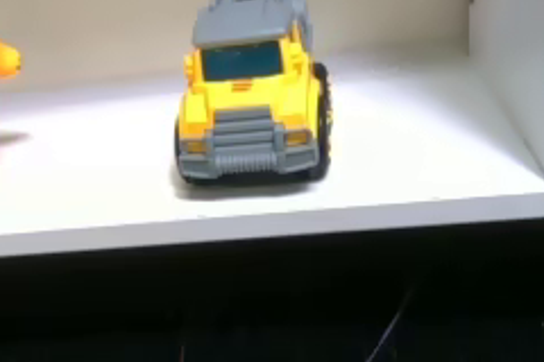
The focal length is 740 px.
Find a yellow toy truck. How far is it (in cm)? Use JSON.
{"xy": [255, 121], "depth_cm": 28.4}
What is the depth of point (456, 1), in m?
0.422
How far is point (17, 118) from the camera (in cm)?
44.1
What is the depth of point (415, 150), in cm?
32.0
